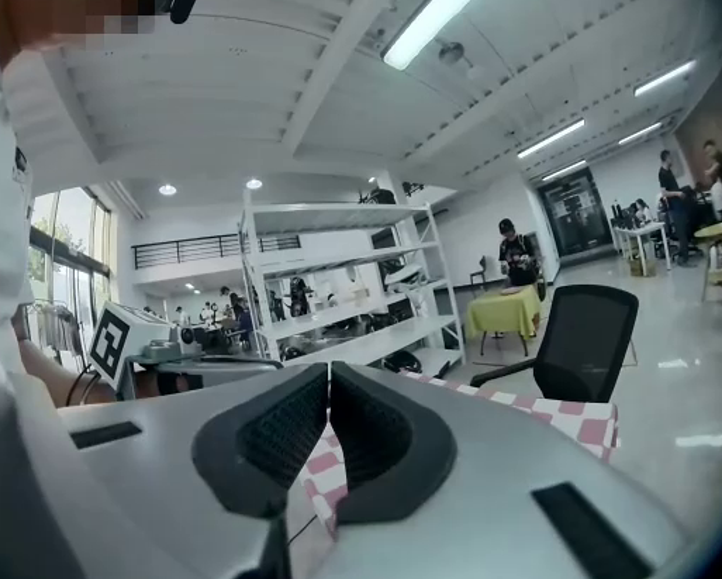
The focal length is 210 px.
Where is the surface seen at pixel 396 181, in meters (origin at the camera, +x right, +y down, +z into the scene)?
(0.528, -1.501, 2.758)

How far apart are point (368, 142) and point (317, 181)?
4049 millimetres

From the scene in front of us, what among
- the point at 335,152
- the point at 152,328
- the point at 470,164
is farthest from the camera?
the point at 470,164

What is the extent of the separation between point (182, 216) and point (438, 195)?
26.633ft

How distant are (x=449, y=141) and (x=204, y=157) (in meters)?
3.00

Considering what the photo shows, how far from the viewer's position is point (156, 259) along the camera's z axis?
5.12 m

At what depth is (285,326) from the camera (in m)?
1.48

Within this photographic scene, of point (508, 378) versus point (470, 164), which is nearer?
point (508, 378)

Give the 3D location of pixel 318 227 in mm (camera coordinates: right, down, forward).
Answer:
(-418, -620, 2038)

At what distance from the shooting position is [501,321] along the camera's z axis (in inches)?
85.26

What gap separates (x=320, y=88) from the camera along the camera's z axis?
47.18 inches

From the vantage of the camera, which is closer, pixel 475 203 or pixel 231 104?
pixel 231 104

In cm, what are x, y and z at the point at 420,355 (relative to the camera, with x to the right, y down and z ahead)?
(71.7, 80.1, 256.6)

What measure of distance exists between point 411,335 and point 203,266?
23.198ft

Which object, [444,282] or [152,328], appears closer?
[152,328]

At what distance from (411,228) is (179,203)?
743.8 centimetres

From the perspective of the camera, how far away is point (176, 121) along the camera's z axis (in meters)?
1.07

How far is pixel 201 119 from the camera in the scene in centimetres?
118.2

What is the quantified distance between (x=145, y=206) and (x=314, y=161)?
7.05m

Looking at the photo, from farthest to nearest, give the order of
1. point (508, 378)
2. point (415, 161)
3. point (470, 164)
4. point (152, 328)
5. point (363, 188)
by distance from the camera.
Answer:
1. point (363, 188)
2. point (470, 164)
3. point (415, 161)
4. point (508, 378)
5. point (152, 328)

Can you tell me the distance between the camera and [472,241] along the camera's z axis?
526.6cm

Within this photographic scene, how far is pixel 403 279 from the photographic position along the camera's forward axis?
205.6cm

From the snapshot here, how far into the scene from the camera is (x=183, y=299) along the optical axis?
6.44m
